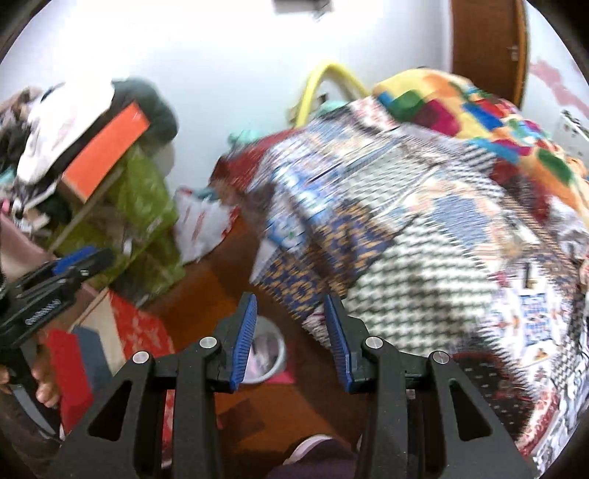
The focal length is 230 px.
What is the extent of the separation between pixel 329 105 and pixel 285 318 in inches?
32.62

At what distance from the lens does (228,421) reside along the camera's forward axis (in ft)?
1.880

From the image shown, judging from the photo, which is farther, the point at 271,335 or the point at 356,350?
the point at 271,335

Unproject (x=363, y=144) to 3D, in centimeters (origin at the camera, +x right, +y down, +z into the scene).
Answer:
(17.7, -23.2, 47.4)

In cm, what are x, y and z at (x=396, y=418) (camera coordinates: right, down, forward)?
(2.9, 4.7, 4.2)

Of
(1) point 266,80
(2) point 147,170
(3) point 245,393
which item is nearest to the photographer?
(2) point 147,170

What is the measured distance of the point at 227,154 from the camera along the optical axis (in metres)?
0.531

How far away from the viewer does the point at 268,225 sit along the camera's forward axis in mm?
407

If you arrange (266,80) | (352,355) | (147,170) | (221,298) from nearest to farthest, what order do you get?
1. (352,355)
2. (147,170)
3. (221,298)
4. (266,80)

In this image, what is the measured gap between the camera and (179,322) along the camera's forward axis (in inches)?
32.20

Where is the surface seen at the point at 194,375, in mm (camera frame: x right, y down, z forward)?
(-30, 43, 61)

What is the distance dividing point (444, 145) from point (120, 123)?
87.5cm

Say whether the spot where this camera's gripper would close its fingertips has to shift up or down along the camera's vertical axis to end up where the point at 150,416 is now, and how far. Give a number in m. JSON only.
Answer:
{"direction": "down", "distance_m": 0.018}

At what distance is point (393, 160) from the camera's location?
0.439 meters

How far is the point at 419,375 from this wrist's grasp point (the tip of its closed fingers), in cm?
8.3

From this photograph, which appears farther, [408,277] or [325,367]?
[325,367]

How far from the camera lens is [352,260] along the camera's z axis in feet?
1.125

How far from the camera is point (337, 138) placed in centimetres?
48.5

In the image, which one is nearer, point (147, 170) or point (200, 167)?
point (147, 170)

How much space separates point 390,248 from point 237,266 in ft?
2.334

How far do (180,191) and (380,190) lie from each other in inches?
31.35

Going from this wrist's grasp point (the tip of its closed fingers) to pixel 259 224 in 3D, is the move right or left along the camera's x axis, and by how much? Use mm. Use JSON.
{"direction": "left", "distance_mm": 66}

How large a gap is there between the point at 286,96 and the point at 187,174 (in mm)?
690

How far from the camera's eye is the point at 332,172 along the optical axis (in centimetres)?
40.5

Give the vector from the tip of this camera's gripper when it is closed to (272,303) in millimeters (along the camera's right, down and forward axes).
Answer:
(-57, 180, 680)

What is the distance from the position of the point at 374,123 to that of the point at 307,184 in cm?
46.0

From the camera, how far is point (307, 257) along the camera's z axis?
1.338 feet
